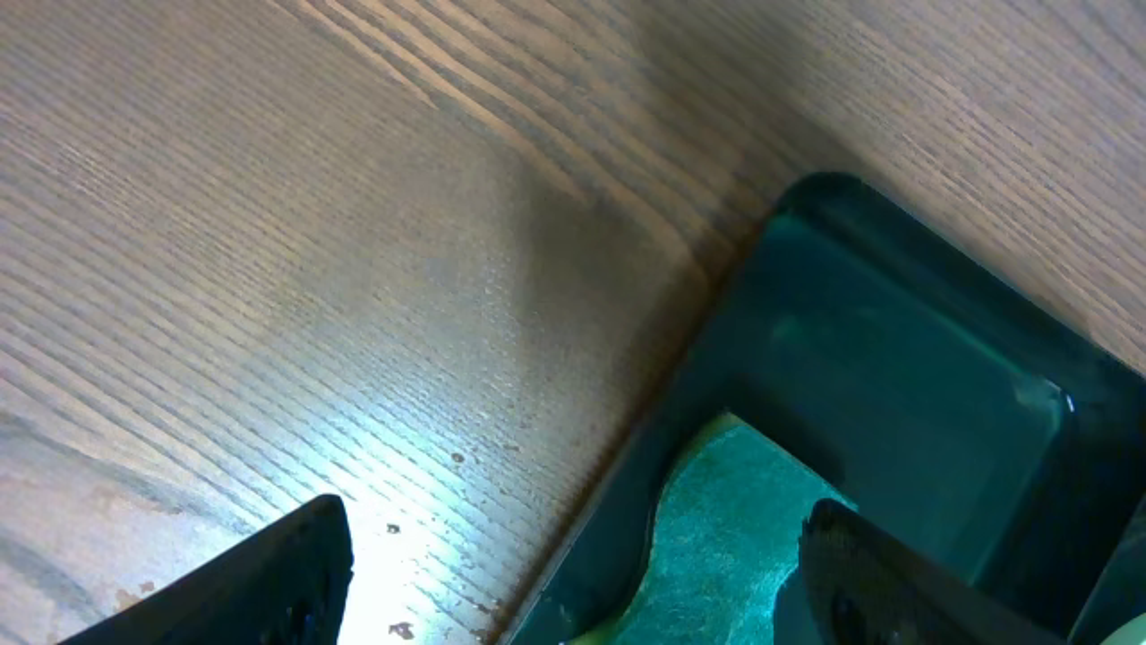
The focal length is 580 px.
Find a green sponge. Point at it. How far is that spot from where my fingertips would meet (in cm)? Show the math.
Where the fingertips would meet: at (570, 529), depth ≈ 9.5 cm
Green sponge: at (742, 493), depth ≈ 22.3 cm
Ahead = object depth - fingertip depth = 22.3 - 9.5 = 12.8 cm
Right of the fingertips ≈ 6.4 cm
Down from the fingertips ≈ 3.1 cm
Straight-line distance = √(ahead² + right² + down²) = √(12.8² + 6.4² + 3.1²) = 14.6 cm
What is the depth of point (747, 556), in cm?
22.3
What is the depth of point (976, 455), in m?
0.26
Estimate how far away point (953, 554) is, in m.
0.26
